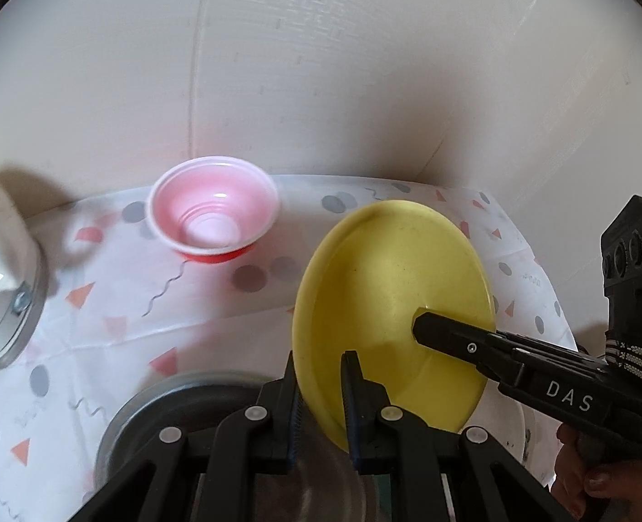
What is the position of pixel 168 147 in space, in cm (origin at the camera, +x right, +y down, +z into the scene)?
(-16.2, -12.5, 25.1)

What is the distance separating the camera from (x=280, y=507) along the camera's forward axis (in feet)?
0.457

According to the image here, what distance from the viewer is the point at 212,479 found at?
46mm

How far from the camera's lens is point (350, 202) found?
0.350m

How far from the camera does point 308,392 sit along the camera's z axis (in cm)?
9.1

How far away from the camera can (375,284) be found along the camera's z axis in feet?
0.490

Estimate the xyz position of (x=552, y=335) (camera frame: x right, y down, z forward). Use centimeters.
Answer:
(40.0, 11.6, 34.5)

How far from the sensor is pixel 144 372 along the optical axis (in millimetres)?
174

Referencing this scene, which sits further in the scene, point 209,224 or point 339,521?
point 209,224

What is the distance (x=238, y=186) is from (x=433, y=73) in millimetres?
275

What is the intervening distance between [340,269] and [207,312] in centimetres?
14.0

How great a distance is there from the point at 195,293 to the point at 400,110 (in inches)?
12.82

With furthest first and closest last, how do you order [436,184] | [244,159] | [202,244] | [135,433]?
[436,184] → [244,159] → [202,244] → [135,433]

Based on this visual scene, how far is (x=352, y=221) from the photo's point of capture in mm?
128

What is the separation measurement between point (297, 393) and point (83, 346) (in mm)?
209

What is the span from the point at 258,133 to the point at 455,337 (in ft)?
0.918

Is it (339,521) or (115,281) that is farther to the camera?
(115,281)

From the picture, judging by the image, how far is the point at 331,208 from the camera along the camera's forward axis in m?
0.334

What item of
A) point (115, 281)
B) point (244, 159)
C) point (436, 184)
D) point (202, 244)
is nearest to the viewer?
point (115, 281)

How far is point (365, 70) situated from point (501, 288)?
0.344 meters

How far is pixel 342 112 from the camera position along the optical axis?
0.988 feet

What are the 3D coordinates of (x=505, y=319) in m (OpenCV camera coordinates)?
(0.253, 0.075, 0.317)

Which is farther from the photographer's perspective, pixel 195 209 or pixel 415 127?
pixel 415 127
